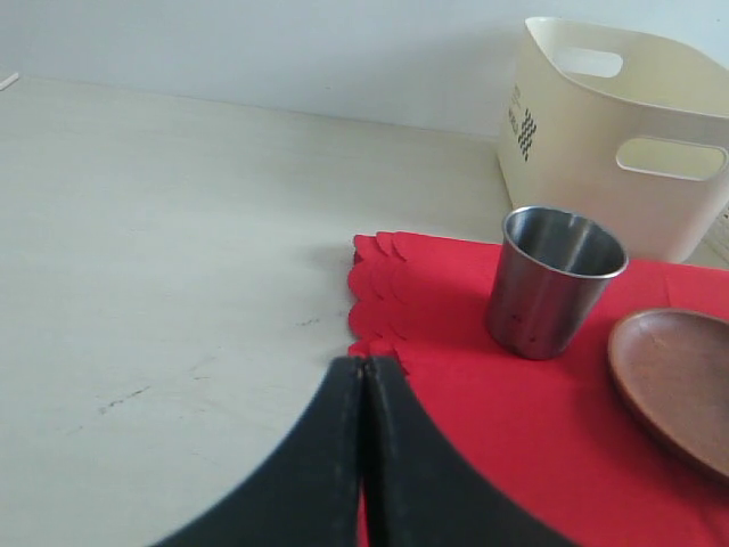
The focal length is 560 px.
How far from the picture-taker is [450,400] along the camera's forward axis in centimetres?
31.4

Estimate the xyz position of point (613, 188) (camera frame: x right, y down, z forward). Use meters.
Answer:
(0.186, -0.044, 0.418)

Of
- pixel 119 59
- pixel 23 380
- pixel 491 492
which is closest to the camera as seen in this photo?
pixel 491 492

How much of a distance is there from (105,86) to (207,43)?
134 millimetres

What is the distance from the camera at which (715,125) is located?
38.5 cm

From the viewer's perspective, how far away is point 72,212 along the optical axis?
0.44 m

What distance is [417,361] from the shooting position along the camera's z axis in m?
0.34

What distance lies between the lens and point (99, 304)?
35.9 cm

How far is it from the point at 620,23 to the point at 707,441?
451 mm

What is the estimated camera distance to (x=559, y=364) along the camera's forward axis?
0.35 meters

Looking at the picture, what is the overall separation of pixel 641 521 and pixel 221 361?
0.765 ft

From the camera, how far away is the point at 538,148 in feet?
1.48

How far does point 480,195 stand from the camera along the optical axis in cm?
54.2

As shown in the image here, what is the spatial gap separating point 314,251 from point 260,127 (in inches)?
9.12

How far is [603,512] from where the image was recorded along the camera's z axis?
271 millimetres

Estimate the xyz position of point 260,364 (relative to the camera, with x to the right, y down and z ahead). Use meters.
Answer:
(-0.061, 0.069, 0.333)

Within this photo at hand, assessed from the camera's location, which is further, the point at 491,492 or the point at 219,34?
the point at 219,34

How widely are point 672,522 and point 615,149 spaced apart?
9.57 inches

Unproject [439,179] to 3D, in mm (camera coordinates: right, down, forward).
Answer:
(77, -69, 561)

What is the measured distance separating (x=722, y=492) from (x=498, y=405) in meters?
0.12

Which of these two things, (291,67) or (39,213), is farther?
(291,67)

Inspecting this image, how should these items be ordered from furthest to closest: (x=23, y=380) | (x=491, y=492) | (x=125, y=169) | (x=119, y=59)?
(x=119, y=59) > (x=125, y=169) > (x=23, y=380) > (x=491, y=492)
